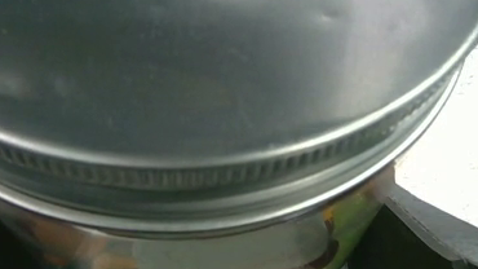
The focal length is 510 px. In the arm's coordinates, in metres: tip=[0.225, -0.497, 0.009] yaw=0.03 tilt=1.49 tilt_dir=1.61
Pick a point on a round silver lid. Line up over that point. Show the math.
Round silver lid: pixel (128, 4)
Spot straight below the gripper: (200, 172)
Offset right in the picture ≈ -0.002 m
Offset up in the picture ≈ -0.029 m (as if seen from straight overhead; perspective puts the point's pixel above the landing spot)
Picture right, in the arm's axes = (cos(yaw), sin(yaw)) = (cos(0.03), sin(0.03)) = (1.000, 0.030)
Picture up, in the arm's axes = (-sin(yaw), cos(yaw)) = (-0.030, 1.000)
Move = offset right * picture right + offset up * picture up = -0.002 * (1.000, 0.030) + (-0.029) * (-0.030, 1.000) = (-0.001, -0.029) m
Target = tip + move = (0.225, -0.497) + (-0.001, -0.029) = (0.224, -0.526) m
Distance to move = sqrt((-0.001)^2 + (-0.029)^2) = 0.029 m
Lined up before moving (within 0.02 m)? 0.029 >= 0.02, so no
